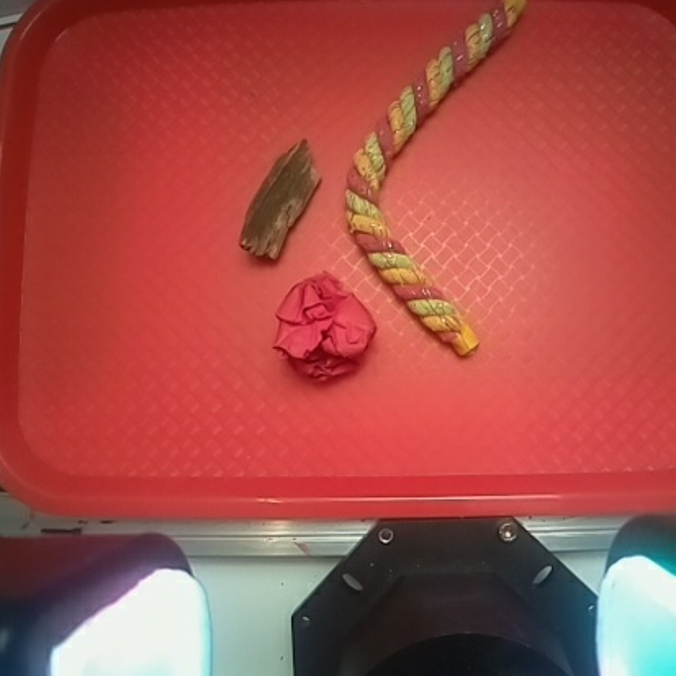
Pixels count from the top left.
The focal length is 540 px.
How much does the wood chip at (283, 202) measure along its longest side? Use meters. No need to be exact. 0.07 meters
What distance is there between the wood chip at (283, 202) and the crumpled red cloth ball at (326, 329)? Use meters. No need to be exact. 0.08 meters
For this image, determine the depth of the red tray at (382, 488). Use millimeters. 269 millimeters
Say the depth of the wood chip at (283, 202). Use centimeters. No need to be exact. 28 centimeters
